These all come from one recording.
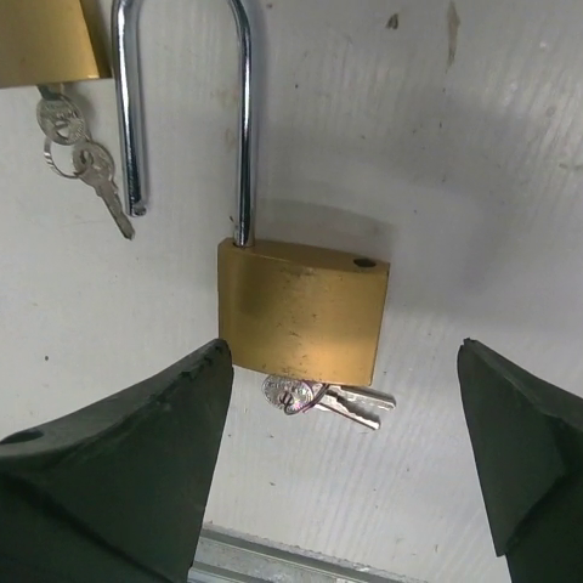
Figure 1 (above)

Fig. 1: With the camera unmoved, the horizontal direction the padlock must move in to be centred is right.
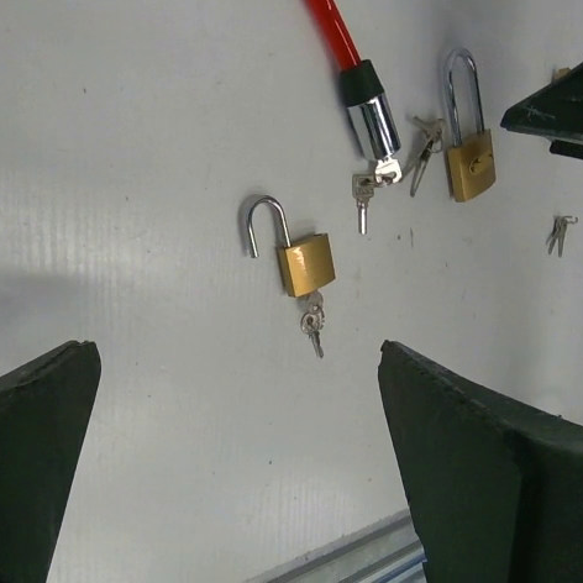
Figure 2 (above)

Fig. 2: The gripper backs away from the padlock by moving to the left.
